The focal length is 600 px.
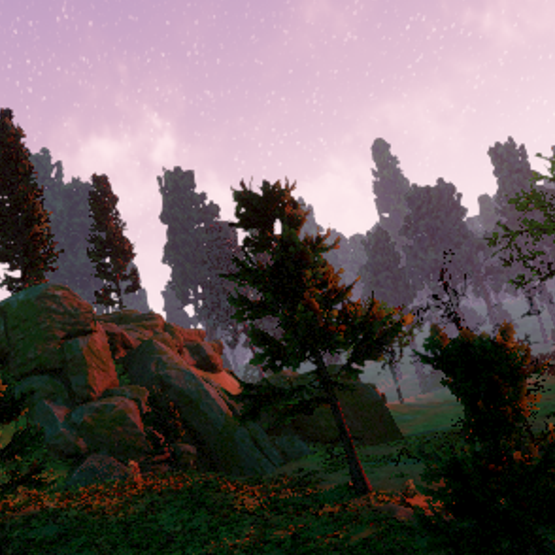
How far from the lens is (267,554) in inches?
641

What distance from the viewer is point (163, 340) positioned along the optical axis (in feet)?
148

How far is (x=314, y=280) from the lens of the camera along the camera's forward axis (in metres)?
20.8

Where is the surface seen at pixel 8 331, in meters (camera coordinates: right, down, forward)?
(-14.13, 2.82, 30.44)

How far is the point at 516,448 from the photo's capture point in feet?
27.7

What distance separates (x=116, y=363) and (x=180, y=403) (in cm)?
615

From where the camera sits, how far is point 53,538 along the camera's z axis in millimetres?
16954

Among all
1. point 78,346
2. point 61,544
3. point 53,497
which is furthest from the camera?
point 78,346

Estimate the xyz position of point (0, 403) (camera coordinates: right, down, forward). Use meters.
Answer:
(-7.42, 3.36, 15.58)

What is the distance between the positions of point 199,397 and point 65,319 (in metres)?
8.09

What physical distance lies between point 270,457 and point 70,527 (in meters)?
14.0

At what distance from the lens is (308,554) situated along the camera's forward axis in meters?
16.3

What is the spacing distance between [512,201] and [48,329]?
3369cm

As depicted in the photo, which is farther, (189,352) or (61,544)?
(189,352)

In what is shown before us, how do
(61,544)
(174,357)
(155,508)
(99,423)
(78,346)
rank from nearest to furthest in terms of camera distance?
(61,544) → (155,508) → (99,423) → (78,346) → (174,357)

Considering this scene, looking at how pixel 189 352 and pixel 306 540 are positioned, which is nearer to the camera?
pixel 306 540

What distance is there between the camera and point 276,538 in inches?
673

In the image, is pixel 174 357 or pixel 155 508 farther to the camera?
pixel 174 357

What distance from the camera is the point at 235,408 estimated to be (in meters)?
31.9

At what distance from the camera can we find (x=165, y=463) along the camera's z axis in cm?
2805

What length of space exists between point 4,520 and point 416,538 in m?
12.3

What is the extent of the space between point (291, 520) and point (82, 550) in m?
6.14

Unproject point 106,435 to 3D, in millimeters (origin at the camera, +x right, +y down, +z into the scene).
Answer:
(-7961, 7261, 27372)
